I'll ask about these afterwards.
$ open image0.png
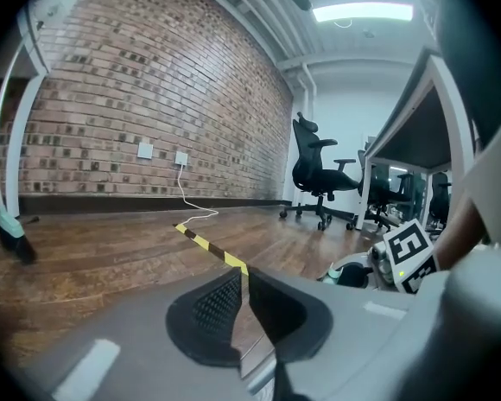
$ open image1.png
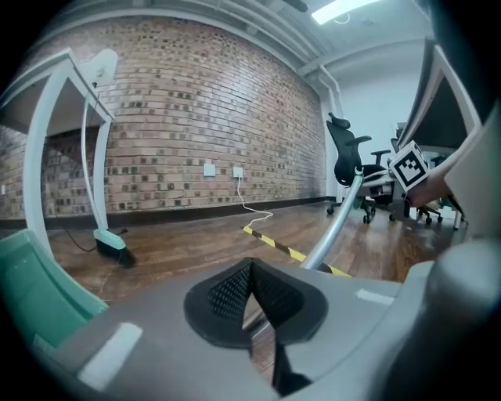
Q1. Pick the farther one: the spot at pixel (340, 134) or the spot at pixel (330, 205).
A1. The spot at pixel (330, 205).

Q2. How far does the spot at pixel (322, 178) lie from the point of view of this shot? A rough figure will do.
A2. Around 2.0 m.

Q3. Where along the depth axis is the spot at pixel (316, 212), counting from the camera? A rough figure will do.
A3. Around 1.2 m.

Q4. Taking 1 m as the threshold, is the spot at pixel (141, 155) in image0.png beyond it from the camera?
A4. No.

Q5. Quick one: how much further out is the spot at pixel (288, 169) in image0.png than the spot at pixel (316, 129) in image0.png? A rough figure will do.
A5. Around 1.0 m.

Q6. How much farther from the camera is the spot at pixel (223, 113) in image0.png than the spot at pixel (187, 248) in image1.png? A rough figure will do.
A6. 0.6 m.

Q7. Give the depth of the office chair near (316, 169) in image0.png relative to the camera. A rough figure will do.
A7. Around 1.0 m.

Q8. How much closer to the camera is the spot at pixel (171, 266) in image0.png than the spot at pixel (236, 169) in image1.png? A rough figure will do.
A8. 0.7 m.

